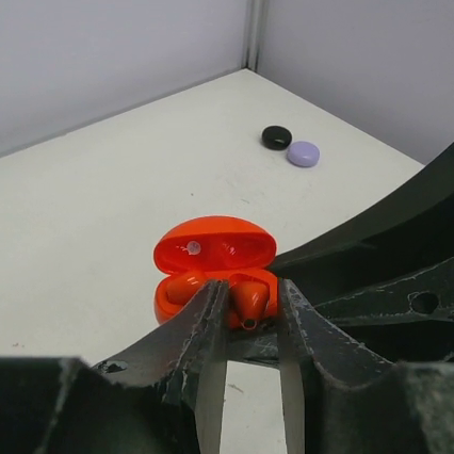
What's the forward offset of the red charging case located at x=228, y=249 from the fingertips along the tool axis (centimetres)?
The axial distance from the jaws to the red charging case located at x=228, y=249 is 1.8 centimetres.
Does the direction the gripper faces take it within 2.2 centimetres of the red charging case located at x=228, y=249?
yes
